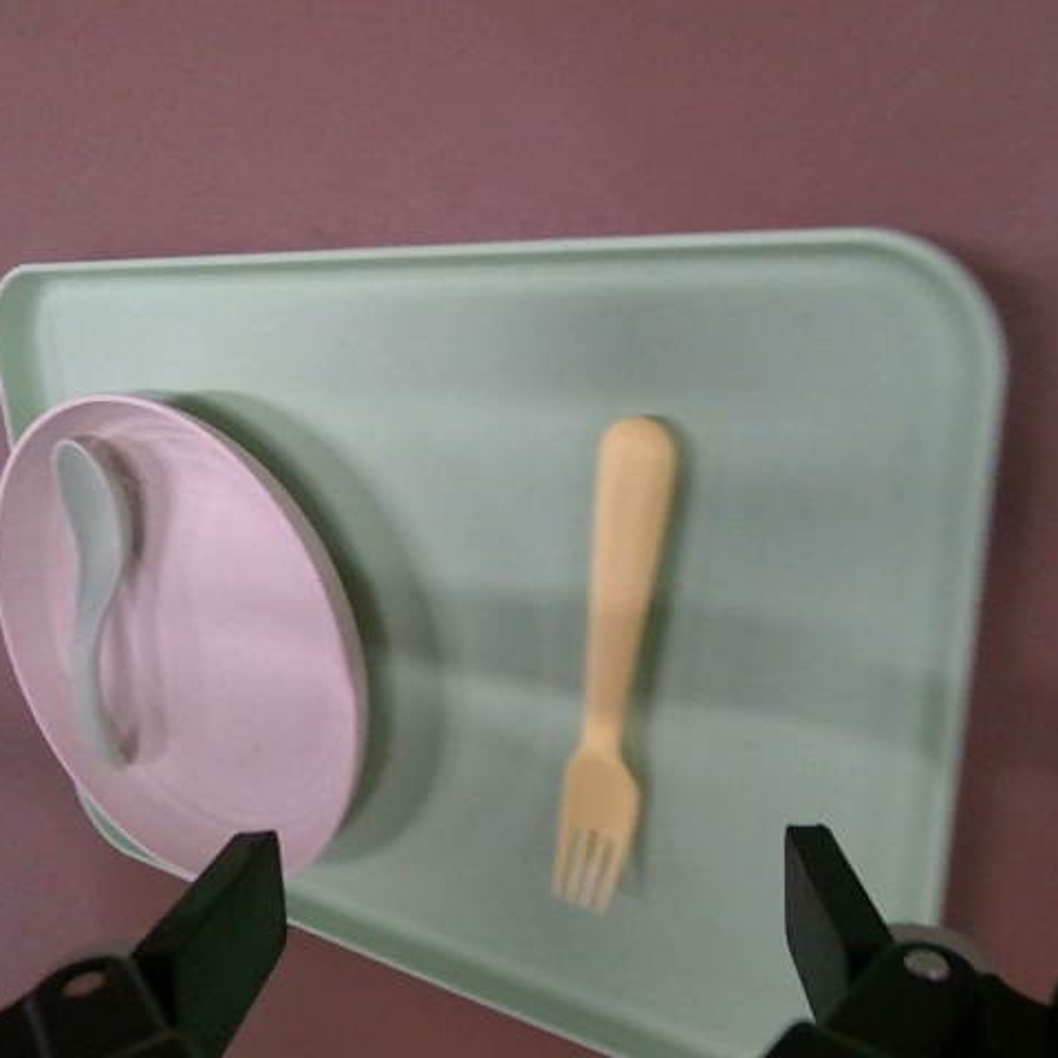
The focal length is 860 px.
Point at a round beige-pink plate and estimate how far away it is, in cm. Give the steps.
Position in the image: (236, 662)
Endpoints: (71, 402), (290, 872)
Apparent span = √((290 − 71)² + (872 − 402)²) = 519 px
Physical span ≈ 19.5 cm
Distance = focal length × physical span ÷ apparent span = 860 × 19.5 ÷ 519 = 32.3 cm
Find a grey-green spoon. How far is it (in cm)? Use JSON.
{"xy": [98, 598], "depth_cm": 33.8}
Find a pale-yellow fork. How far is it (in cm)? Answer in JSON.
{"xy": [616, 662], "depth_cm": 25.7}
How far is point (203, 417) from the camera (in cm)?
31.7
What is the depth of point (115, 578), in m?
0.33
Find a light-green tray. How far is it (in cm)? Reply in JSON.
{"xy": [807, 441], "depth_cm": 21.9}
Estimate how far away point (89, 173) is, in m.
0.32
